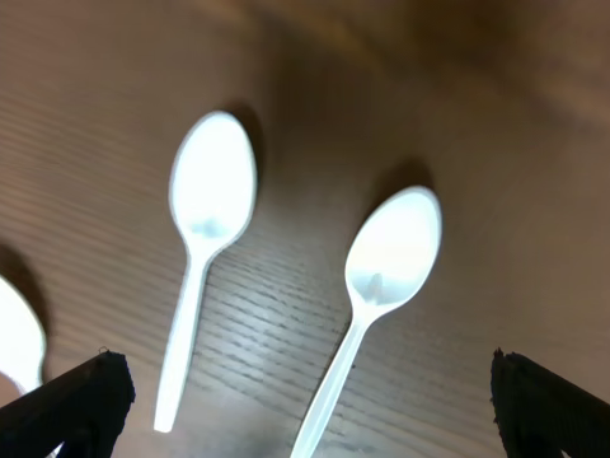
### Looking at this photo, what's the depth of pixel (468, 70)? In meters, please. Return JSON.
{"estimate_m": 0.182}

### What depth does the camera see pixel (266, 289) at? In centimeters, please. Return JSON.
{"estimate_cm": 20.3}

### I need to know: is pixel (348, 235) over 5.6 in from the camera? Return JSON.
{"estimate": true}

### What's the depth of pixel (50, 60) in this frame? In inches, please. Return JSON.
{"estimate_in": 7.5}

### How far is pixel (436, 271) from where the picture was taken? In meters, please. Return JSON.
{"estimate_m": 0.197}

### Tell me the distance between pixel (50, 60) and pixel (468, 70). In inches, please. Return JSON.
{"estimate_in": 7.5}

